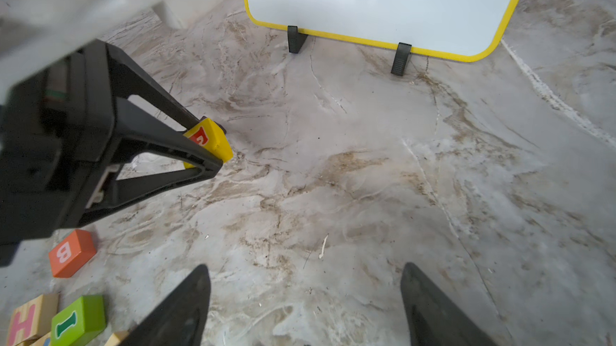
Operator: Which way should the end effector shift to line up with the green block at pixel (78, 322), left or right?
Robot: The green block at pixel (78, 322)? left.
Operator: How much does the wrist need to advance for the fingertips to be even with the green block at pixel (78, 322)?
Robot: The green block at pixel (78, 322): 4.6 centimeters.
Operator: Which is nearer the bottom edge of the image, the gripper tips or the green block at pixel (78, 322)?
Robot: The green block at pixel (78, 322) is nearer the bottom of the image than the gripper tips.
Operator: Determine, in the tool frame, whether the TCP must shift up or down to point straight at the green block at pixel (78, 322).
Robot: You'd move down.
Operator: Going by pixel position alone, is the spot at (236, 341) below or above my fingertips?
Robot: The spot at (236, 341) appears below the fingertips in the image.
